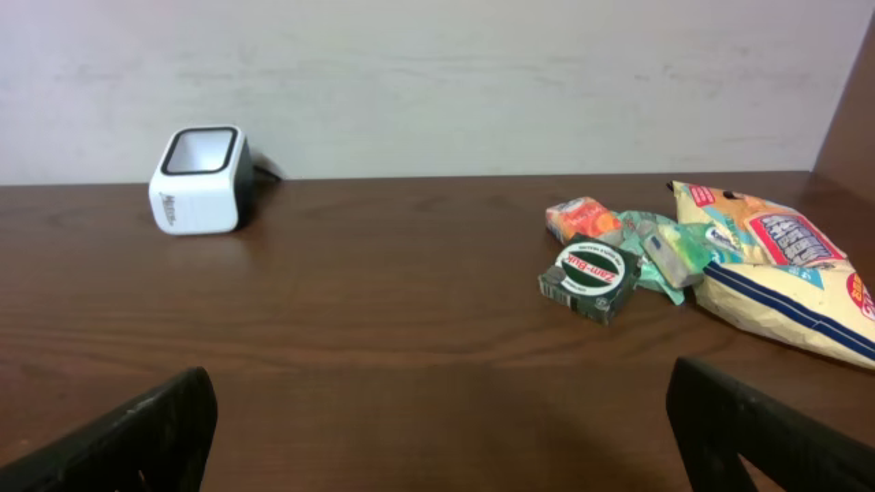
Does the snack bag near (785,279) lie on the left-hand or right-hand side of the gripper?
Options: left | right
right
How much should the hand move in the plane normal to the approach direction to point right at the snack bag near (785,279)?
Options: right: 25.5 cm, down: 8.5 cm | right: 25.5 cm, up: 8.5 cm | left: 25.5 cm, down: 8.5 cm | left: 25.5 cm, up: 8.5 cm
right: 25.5 cm, down: 8.5 cm
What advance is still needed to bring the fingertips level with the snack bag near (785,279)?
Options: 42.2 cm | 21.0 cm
21.0 cm
